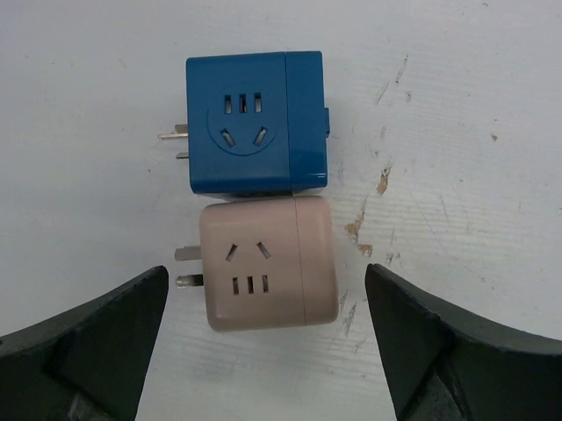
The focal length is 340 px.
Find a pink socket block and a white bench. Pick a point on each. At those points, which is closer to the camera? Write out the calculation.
Pink socket block: at (268, 263), depth ≈ 14.3 cm
White bench: at (465, 104), depth ≈ 19.7 cm
Compare the depths: 14.3 < 19.7
Answer: pink socket block
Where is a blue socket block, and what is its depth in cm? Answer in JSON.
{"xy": [255, 123], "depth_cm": 14.2}
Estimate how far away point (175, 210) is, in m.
0.203
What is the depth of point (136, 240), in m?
0.204
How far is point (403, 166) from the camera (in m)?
0.198
